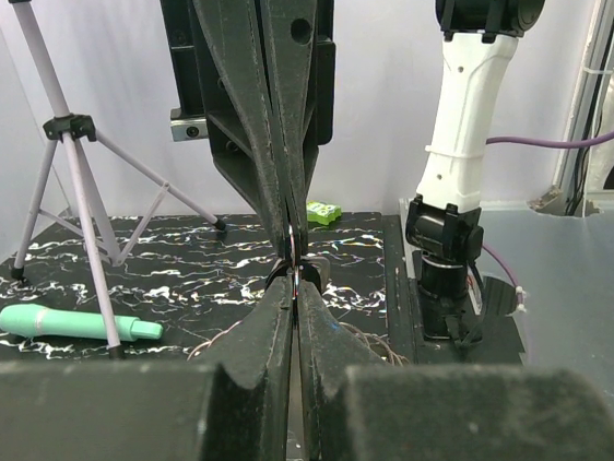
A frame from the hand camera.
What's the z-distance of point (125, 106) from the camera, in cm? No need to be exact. 82 centimeters
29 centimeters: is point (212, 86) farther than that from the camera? No
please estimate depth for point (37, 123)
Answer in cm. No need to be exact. 89 centimeters
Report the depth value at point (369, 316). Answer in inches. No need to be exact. 23 inches
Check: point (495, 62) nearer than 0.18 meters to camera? No
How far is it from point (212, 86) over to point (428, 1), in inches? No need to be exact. 25 inches
